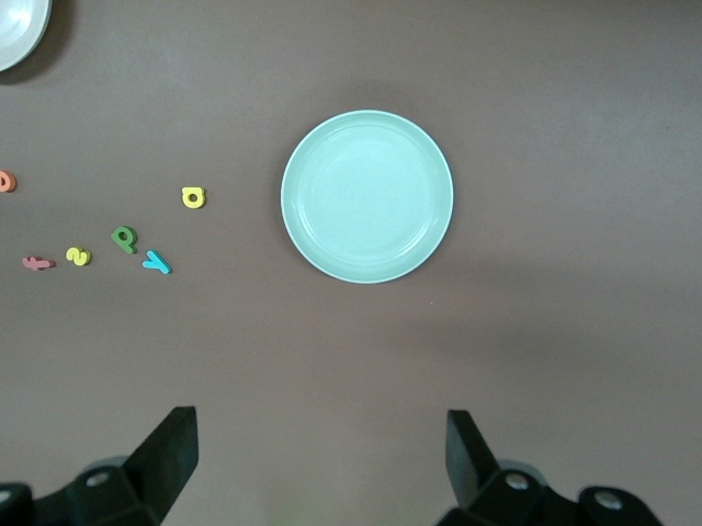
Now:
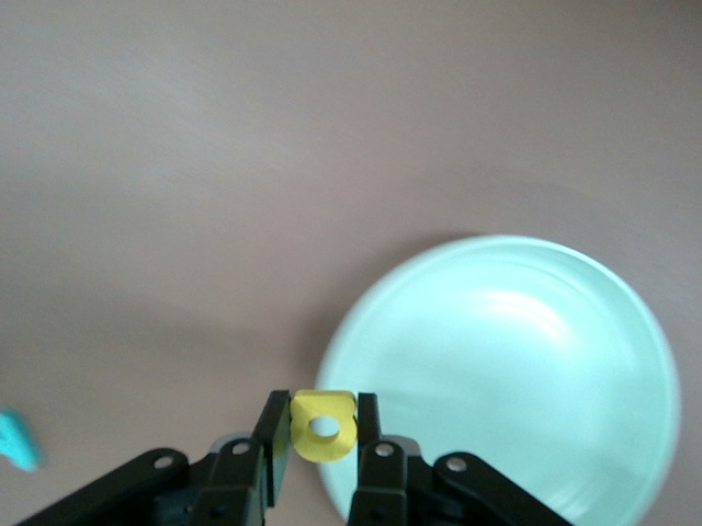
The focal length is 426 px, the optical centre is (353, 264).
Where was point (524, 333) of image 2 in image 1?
[372, 159]
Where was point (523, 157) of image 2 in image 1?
[352, 69]
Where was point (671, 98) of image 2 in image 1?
[422, 16]
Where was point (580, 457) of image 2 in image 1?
[417, 215]
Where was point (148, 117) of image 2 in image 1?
[169, 98]
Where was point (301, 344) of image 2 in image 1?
[269, 190]
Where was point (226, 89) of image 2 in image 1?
[200, 74]
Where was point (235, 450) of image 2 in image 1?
on the gripper
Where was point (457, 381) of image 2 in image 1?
[346, 190]
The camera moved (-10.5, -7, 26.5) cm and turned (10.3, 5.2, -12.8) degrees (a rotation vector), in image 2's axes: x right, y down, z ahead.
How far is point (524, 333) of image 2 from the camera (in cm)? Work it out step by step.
Same point in image 1: (372, 159)
Lens distortion: small
Without the rotation = (372, 159) rotated by (-10.3, -5.2, 12.8) degrees = (347, 239)
Shift in x = 347 − 524 = -177 px
Pixels from centre = 347 − 353 = -6 px
Depth = (focal length × move right − pixels from centre × move ahead) / shift = (426 × (-10.5) − (-6) × 26.5) / (-177) = (-4473 − (-159)) / (-177) = -4314 / (-177) = 24.4 cm
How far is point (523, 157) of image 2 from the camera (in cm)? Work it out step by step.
Same point in image 1: (352, 69)
Lens distortion: small
Without the rotation = (352, 69) rotated by (-10.3, -5.2, 12.8) degrees = (347, 155)
Shift in x = 347 − 523 = -176 px
Pixels from centre = 347 − 353 = -6 px
Depth = (focal length × move right − pixels from centre × move ahead) / shift = (426 × (-10.5) − (-6) × 26.5) / (-176) = (-4473 − (-159)) / (-176) = -4314 / (-176) = 24.5 cm
